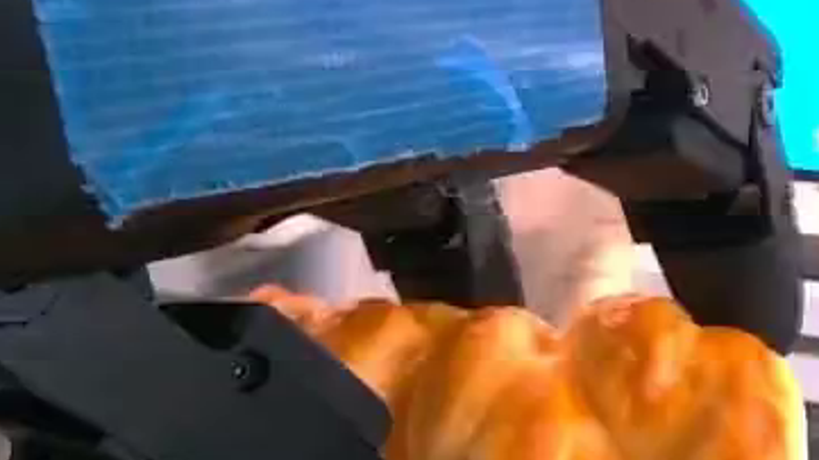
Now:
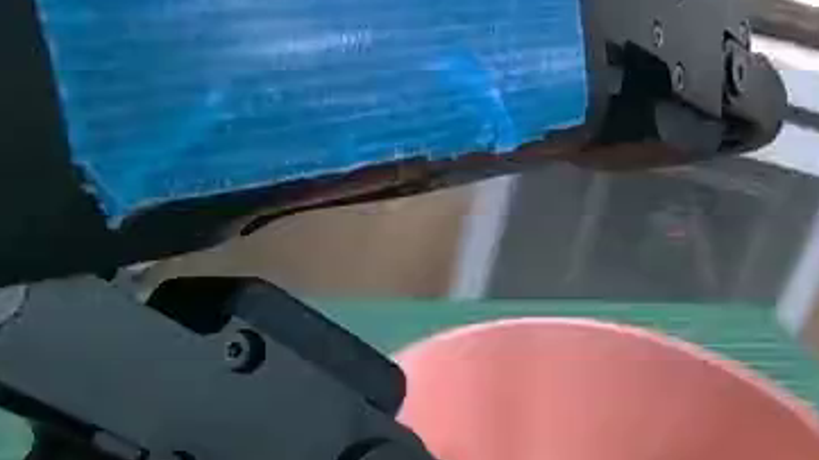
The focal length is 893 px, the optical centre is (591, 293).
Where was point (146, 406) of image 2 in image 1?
on the gripper
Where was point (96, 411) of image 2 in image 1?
on the gripper
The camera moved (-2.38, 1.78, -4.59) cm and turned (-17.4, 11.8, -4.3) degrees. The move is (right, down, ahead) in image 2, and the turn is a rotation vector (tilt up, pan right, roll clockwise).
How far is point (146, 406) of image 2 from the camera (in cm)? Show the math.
In image 1: it moves with the camera, so can't triangulate
Estimated depth ≈ 7.6 cm
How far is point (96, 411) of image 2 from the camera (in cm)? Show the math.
In image 1: it moves with the camera, so can't triangulate
Estimated depth ≈ 7.2 cm
